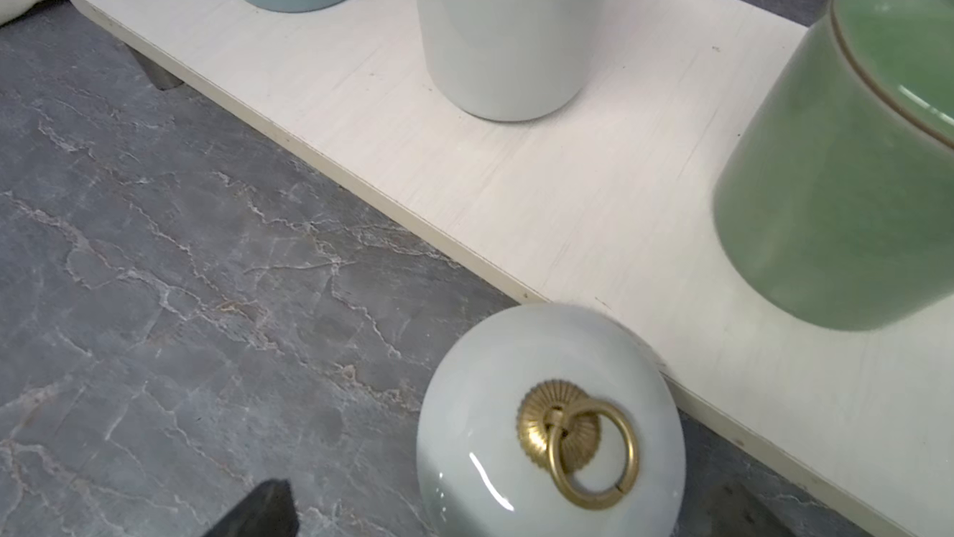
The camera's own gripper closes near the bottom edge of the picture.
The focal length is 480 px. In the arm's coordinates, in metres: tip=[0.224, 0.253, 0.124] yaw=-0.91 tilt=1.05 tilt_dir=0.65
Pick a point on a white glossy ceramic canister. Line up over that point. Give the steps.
White glossy ceramic canister: at (475, 535)
Spot straight below the gripper: (495, 527)
Error right in the image ≈ -0.005 m
Error up in the image ≈ -0.001 m
Image right, in the arm's axes = (cos(yaw), sin(yaw)) = (cos(-0.91), sin(-0.91)) = (0.614, -0.790)
Image up, in the arm's axes = (-sin(yaw), cos(yaw)) = (0.790, 0.614)
Move = error right × image right + error up × image up = -0.005 × (0.614, -0.790) + (-0.001) × (0.790, 0.614) = (-0.004, 0.003) m
New position = tip + move = (0.224, 0.253) + (-0.004, 0.003) = (0.220, 0.256) m
Length of the move = √((-0.004)² + 0.003²) = 0.005 m
Lined up already (within 0.02 m)? 0.005 < 0.02, so yes
